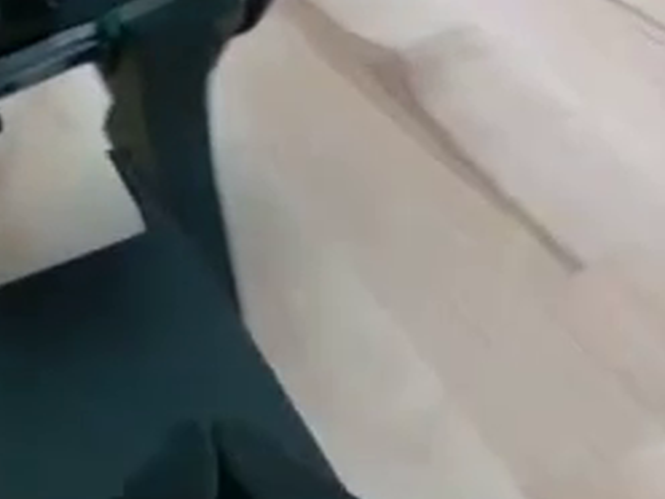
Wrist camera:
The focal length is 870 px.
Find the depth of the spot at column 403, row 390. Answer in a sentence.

The spot at column 403, row 390 sits about 232 mm away.

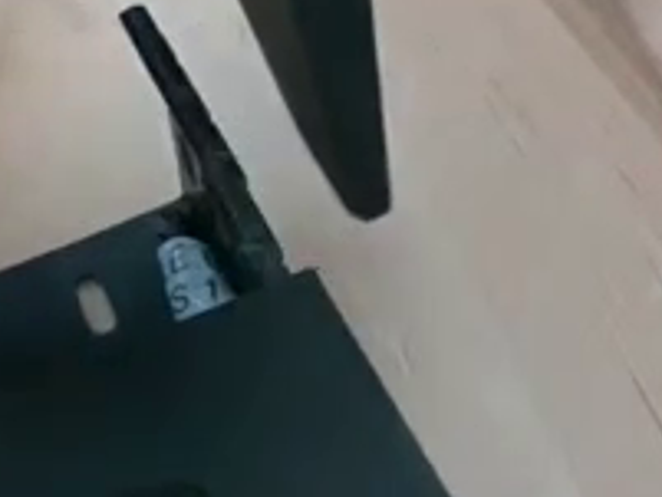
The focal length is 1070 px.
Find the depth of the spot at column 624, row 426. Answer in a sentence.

The spot at column 624, row 426 sits about 182 mm away.

